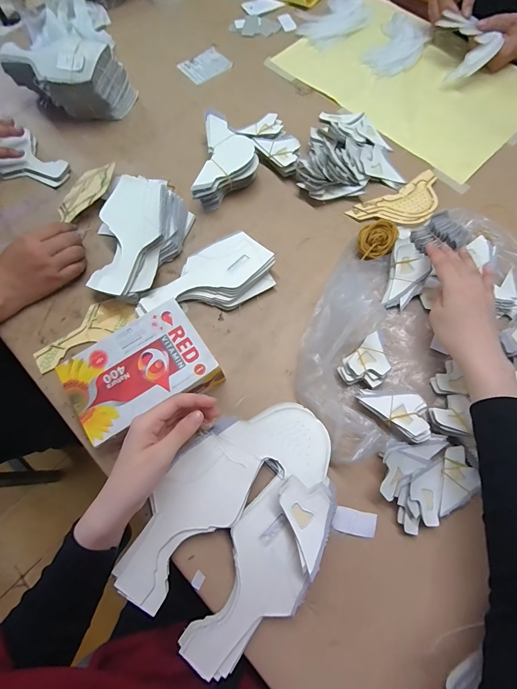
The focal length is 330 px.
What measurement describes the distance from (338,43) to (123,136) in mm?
448

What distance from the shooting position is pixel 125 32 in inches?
25.87

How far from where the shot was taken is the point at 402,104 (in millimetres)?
598

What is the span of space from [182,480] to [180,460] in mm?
22

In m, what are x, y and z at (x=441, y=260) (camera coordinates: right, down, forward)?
(0.227, -0.105, 0.405)

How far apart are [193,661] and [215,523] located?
0.387 feet

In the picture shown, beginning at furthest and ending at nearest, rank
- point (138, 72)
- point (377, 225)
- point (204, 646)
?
point (138, 72) → point (377, 225) → point (204, 646)

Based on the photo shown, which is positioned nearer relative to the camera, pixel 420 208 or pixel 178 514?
pixel 178 514

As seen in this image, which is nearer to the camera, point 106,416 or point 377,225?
point 106,416

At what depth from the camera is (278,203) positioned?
0.520 meters

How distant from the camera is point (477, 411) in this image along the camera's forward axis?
34.2 cm

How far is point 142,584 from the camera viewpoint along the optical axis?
341 millimetres

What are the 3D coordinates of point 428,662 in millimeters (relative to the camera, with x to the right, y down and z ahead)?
(168, 315, 323)

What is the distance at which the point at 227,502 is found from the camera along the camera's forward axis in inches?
14.27

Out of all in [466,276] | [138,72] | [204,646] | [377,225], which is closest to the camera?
[204,646]

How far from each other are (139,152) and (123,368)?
0.406 meters

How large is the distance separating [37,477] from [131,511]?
89.8cm

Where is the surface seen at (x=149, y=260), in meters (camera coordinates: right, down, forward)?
(-0.155, -0.120, 0.463)

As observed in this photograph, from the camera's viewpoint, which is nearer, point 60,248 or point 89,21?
point 60,248

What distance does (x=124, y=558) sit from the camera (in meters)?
0.346

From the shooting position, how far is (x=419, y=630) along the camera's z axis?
0.334 meters

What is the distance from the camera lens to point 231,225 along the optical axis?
1.672 feet

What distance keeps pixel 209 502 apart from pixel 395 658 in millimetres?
239
